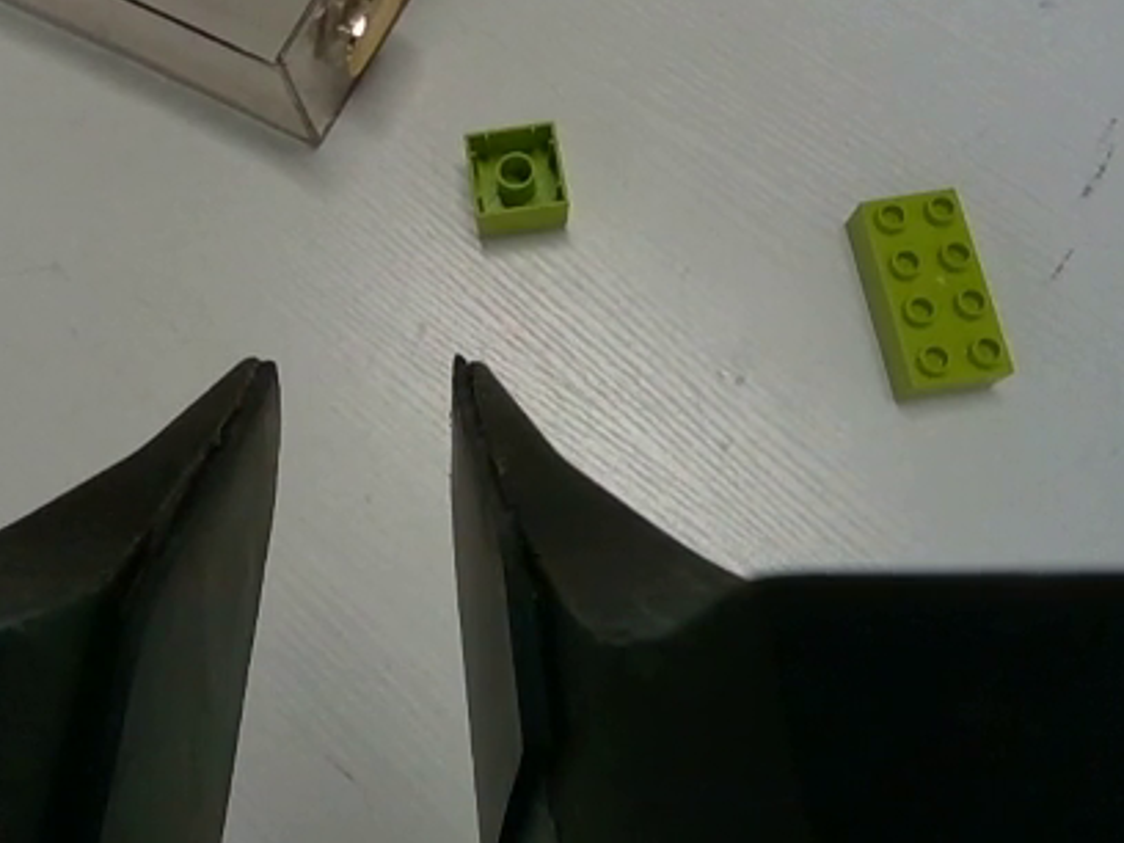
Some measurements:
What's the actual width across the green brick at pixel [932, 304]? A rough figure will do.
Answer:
3 cm
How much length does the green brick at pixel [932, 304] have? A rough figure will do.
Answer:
6 cm
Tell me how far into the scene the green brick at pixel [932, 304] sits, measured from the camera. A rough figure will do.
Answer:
34 cm
